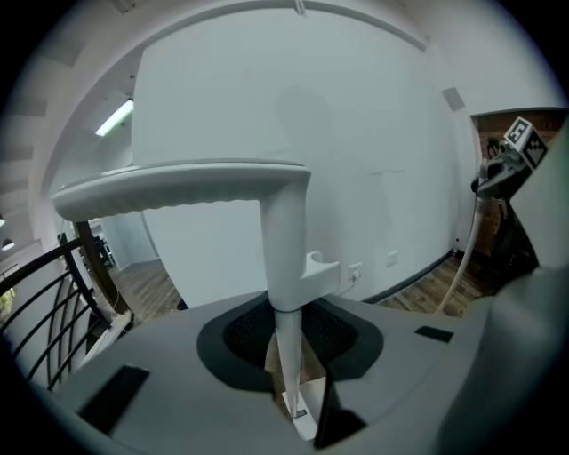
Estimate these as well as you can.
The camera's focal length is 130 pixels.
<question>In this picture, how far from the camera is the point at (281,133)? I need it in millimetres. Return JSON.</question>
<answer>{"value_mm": 472}</answer>
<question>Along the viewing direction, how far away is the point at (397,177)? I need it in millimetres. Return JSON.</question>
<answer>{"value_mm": 568}</answer>
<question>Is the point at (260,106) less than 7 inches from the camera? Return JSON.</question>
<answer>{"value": false}</answer>
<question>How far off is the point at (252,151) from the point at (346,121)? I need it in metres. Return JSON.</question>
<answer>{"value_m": 0.434}</answer>
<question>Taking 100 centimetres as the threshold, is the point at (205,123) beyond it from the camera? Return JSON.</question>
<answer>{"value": false}</answer>
